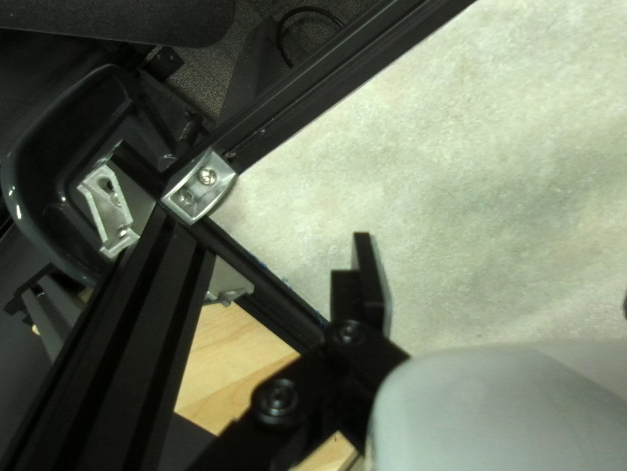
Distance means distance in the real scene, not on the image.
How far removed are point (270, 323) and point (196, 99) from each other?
0.990 m

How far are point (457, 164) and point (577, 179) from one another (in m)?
0.063

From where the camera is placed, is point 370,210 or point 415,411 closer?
point 415,411

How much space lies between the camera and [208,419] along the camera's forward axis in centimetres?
36.8

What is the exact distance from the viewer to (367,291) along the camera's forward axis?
0.381 feet

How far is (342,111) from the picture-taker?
21.0 centimetres

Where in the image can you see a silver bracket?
(198, 187)

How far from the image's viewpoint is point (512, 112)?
0.212 m

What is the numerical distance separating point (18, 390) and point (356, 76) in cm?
48.1

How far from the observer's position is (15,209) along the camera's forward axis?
0.212 metres

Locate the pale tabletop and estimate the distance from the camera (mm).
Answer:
(460, 174), 232 mm

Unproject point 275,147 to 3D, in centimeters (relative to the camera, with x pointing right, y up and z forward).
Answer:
(-1.8, 4.2, 22.2)

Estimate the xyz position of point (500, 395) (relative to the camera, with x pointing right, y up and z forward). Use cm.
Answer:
(2.9, -2.5, 7.3)

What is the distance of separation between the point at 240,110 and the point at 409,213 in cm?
10.1

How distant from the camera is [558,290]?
28.3 cm

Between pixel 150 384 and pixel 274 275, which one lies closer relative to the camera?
pixel 150 384

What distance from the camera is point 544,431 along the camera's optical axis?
0.219 feet

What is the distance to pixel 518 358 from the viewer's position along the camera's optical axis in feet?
0.260

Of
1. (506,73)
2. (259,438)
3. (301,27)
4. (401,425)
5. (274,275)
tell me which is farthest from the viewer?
(301,27)
